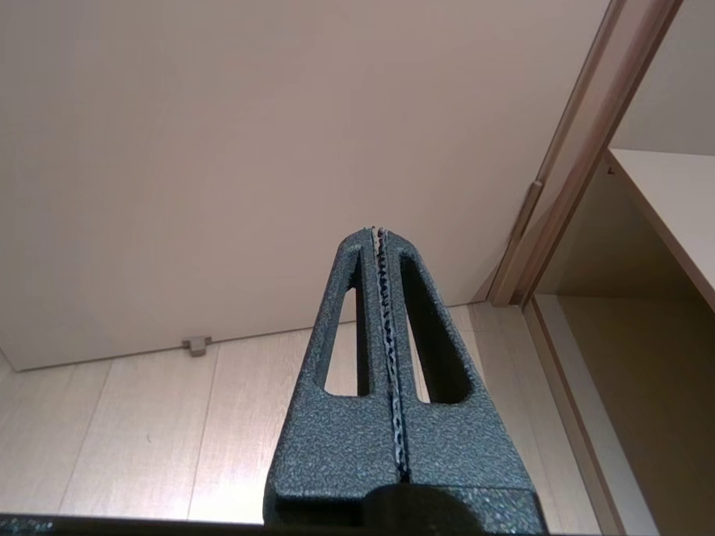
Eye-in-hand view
- the spot at <61, 302> depth from viewpoint: 28.6 inches
- more distant of the spot at <709, 374> / the spot at <691, 480>: The spot at <709, 374>
- sensor-to-spot at <240, 346> distance: 35.1 inches
- distance from camera to the spot at <23, 307>: 28.1 inches
- the spot at <606, 150> range from camera: 31.3 inches
